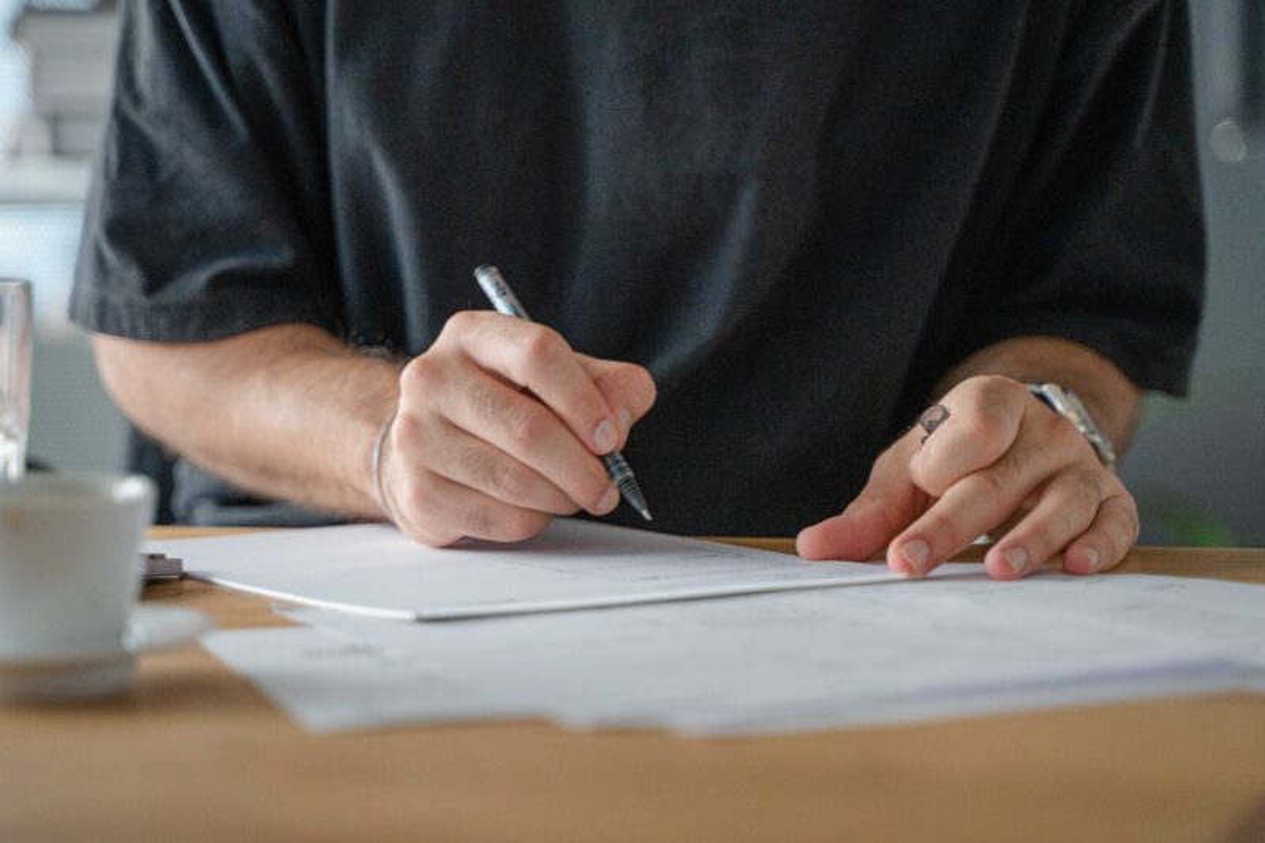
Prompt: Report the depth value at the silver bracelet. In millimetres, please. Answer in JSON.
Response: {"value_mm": 975}

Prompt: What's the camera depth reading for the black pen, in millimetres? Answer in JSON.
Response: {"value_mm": 972}

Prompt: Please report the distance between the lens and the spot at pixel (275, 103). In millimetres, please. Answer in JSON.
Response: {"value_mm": 1181}

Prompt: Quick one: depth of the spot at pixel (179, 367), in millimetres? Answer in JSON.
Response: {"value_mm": 1136}

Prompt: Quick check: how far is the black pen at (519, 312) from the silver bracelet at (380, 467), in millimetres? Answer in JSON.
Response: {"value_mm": 88}

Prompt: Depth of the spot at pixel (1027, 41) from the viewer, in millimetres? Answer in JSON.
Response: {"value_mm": 1247}

